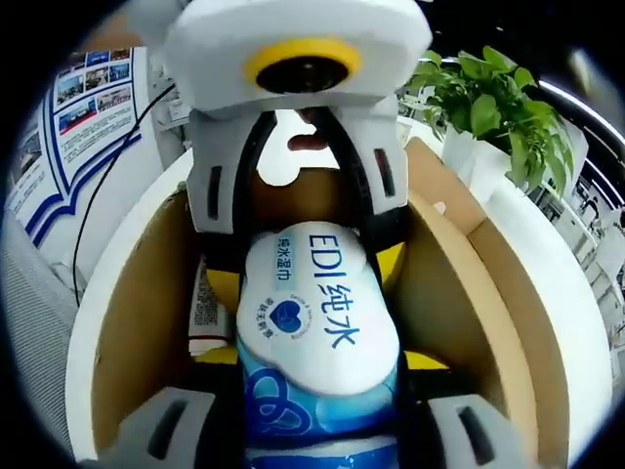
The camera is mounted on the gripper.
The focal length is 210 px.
- Does the gap between the lens and the white printed label at [203, 307] exceed 20 cm?
- no
- please estimate depth for the box at [443, 282]
- 8.3 cm
- Where along the depth axis is the point at [340, 421], counting from the camera?
- 6.4 cm
- How far off is the point at [243, 131] from whoever took this picture?
- 7.3 cm
- Looking at this photo, what's the depth of the point at [197, 183]?
- 8.2 cm
